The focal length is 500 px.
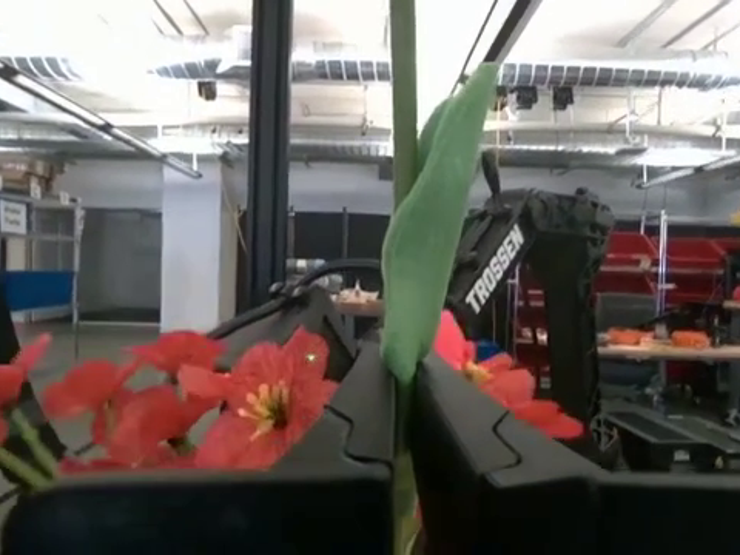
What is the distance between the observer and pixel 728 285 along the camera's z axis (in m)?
3.785

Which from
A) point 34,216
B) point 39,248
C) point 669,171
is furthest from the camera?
point 669,171

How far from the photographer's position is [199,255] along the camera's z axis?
193.99 inches

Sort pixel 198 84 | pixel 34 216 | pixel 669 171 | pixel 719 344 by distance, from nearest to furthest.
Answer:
pixel 719 344
pixel 34 216
pixel 198 84
pixel 669 171

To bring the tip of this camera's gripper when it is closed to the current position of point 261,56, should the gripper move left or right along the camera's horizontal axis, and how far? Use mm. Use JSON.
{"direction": "left", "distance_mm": 121}

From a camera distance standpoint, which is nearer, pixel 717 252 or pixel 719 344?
pixel 719 344

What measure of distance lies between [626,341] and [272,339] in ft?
10.059

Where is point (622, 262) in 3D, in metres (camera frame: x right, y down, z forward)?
(1.997, -0.115, 3.995)

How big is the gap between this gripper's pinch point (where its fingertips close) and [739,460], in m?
2.340

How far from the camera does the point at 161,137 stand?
15.398ft

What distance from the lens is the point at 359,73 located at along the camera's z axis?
3.687 metres

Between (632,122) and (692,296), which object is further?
(632,122)

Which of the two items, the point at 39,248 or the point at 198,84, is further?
the point at 198,84

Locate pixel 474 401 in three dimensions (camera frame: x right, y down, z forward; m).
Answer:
(0.016, 0.019, 0.078)

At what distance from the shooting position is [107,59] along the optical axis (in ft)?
11.524

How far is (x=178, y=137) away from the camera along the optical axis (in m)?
4.725

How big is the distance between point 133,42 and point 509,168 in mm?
3298

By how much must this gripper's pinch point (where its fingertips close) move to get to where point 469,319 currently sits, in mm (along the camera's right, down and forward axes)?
(66, 12, 263)

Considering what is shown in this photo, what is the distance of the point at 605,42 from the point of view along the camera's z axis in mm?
3746

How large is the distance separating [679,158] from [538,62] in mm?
1968

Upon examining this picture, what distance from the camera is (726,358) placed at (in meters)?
2.771

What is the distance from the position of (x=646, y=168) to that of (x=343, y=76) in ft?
10.009

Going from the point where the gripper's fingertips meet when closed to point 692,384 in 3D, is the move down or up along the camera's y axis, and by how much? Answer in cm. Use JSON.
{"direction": "down", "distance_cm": 82.0}

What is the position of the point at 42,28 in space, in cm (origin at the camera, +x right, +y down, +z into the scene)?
(-231.0, -175.3, 341.5)

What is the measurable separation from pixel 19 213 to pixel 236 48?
1.889 metres

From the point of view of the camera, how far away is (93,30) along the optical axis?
3469mm

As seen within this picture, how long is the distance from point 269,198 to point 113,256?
489.7 cm
